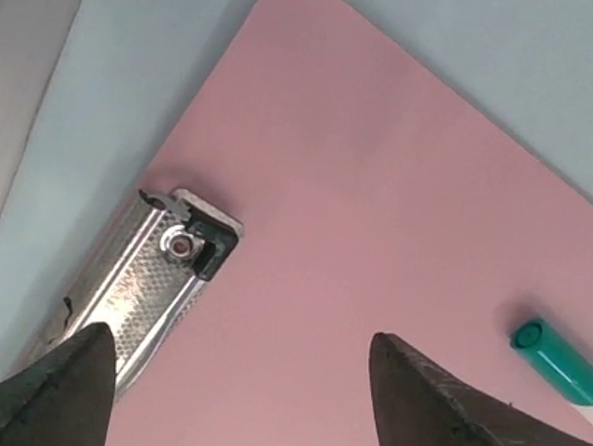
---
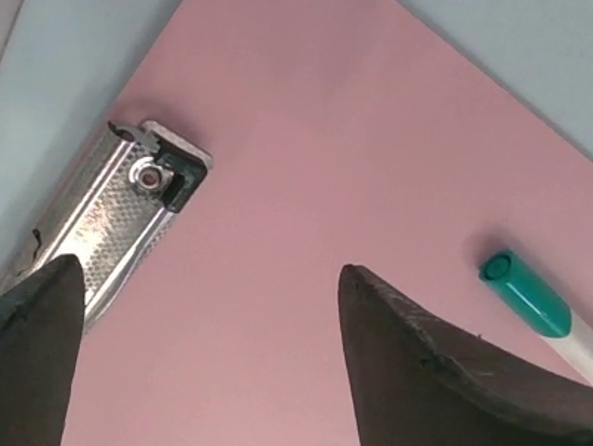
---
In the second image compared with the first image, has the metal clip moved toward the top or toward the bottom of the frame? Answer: toward the top
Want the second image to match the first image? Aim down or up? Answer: up
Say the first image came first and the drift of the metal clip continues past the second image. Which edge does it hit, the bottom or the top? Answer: the top
